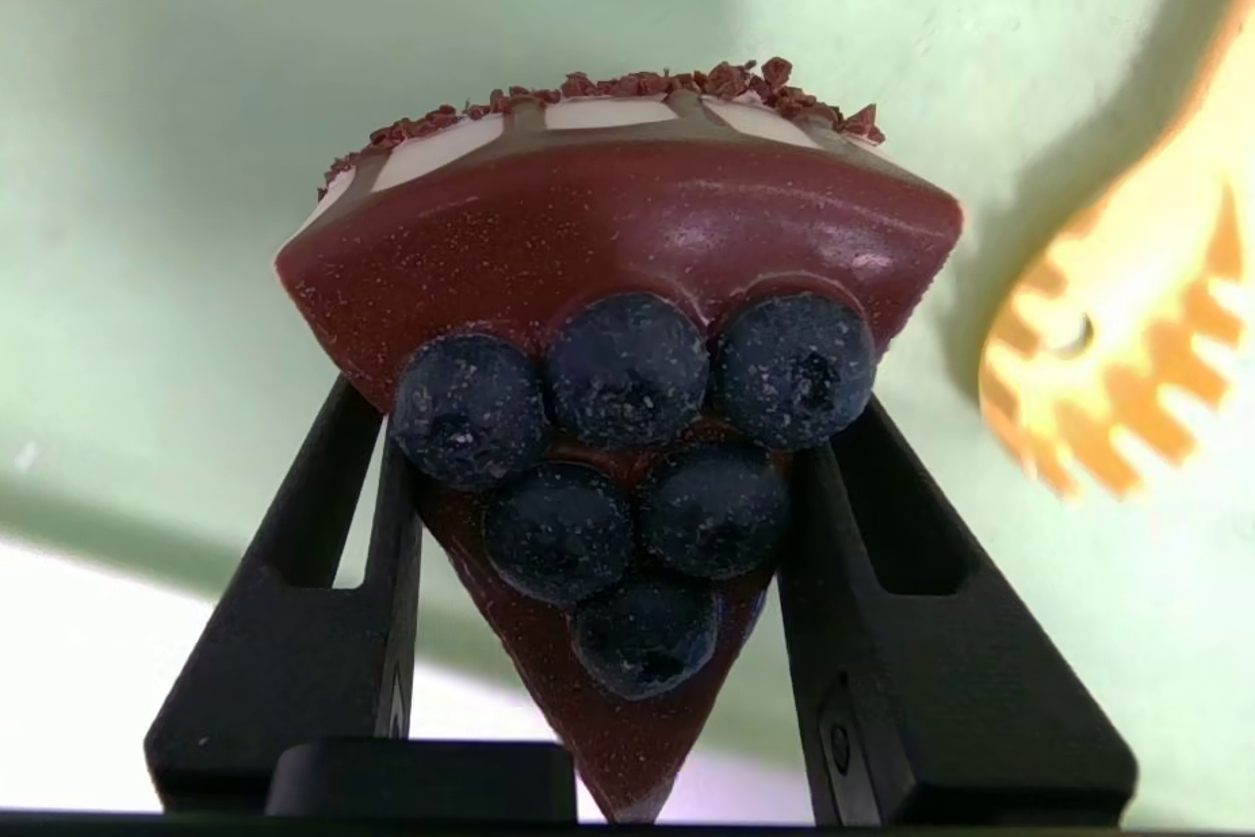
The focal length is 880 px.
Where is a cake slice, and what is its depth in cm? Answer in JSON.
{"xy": [631, 402], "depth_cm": 9.0}
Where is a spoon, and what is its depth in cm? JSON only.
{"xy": [1136, 324], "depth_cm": 15.6}
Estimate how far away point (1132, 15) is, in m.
0.145
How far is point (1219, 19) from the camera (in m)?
0.144
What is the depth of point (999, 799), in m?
0.068
